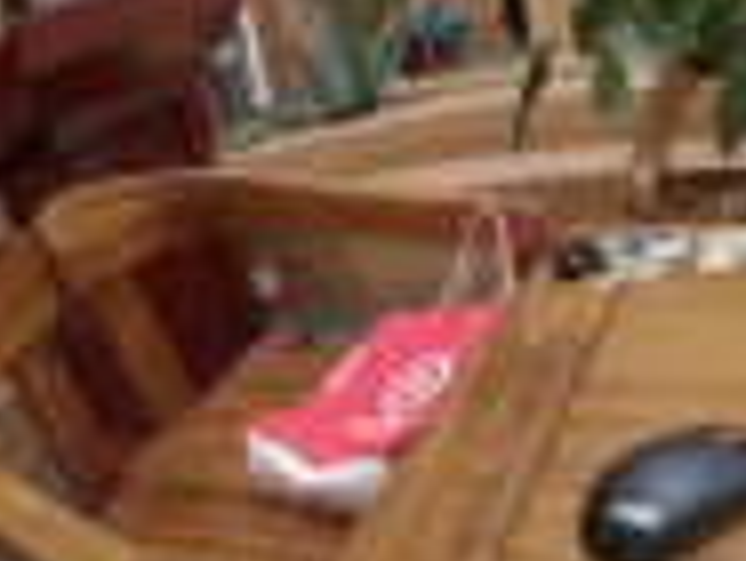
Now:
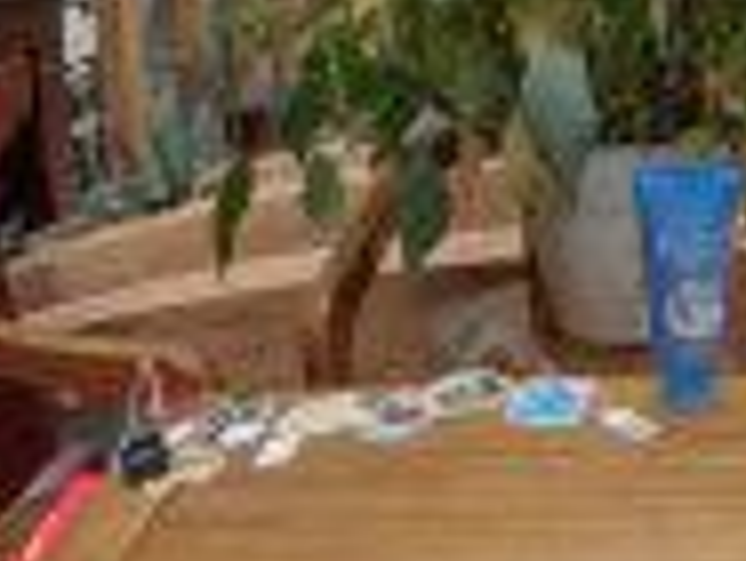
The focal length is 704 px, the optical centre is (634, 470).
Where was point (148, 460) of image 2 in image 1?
[583, 262]
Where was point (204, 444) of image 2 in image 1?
[631, 256]
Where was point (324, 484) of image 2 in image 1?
out of view
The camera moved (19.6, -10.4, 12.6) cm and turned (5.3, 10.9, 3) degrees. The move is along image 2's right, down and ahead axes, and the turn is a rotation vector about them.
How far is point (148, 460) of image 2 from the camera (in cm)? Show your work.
Match in image 1: (583, 262)
Lens distortion: too large to triangulate
Estimated depth ≈ 40.5 cm
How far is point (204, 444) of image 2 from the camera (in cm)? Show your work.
Match in image 1: (631, 256)
Lens distortion: too large to triangulate
Estimated depth ≈ 44.7 cm
